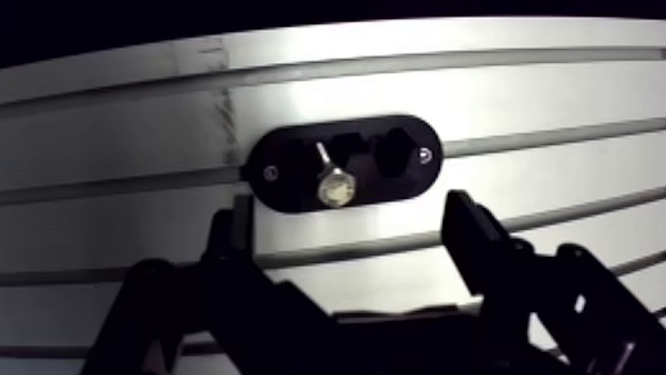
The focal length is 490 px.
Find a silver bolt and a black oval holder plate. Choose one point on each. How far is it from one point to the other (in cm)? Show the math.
Silver bolt: at (425, 156), depth ≈ 24.9 cm
Black oval holder plate: at (375, 145), depth ≈ 24.9 cm
Offset across the image ≈ 2.8 cm
Depth offset = 24.9 - 24.9 = 0.0 cm
Distance = √(offset across the image² + depth offset²) = √(2.8² + 0.0²) = 2.8 cm
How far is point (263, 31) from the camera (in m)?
0.253
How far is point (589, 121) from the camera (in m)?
0.261
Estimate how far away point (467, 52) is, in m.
0.261
